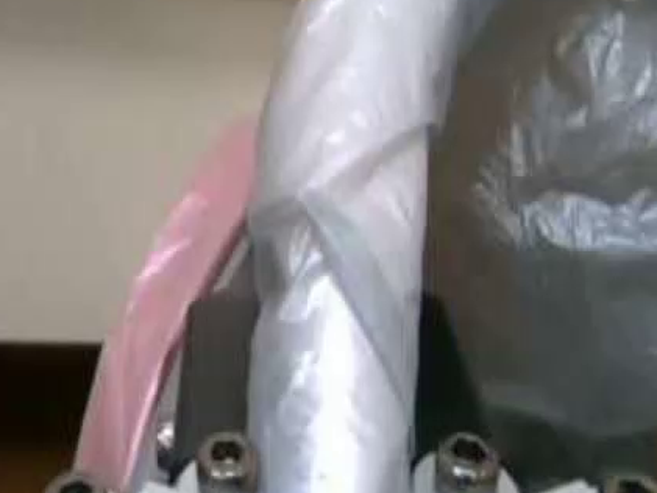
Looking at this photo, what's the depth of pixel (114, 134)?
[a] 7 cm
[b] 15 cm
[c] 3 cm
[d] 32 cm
[d]

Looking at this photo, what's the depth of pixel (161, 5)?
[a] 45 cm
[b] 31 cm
[b]

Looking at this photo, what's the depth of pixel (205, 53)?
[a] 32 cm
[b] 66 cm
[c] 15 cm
[a]

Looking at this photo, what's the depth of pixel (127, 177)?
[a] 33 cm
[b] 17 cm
[a]

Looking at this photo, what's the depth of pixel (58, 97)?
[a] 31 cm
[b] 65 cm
[a]

